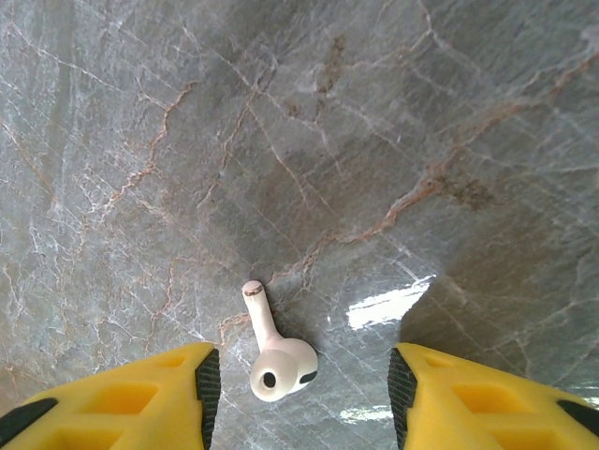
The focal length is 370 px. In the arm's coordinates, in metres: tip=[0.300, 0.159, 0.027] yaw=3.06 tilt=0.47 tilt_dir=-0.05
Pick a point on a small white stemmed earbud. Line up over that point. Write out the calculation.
Small white stemmed earbud: pixel (278, 361)
Spot straight below the gripper: (323, 330)
Offset right in the image ≈ -0.008 m
Offset up in the image ≈ -0.004 m
Image right, in the arm's axes = (cos(yaw), sin(yaw)) = (cos(3.06), sin(3.06)) = (-0.997, 0.082)
Image up, in the arm's axes = (-sin(yaw), cos(yaw)) = (-0.082, -0.997)
Move = offset right × image right + offset up × image up = -0.008 × (-0.997, 0.082) + (-0.004) × (-0.082, -0.997) = (0.008, 0.003) m
Target = tip + move = (0.300, 0.159) + (0.008, 0.003) = (0.308, 0.162) m
Length of the move = √(0.008² + 0.003²) = 0.009 m
Lined up to begin with (within 0.02 m)? 0.009 < 0.02, so yes
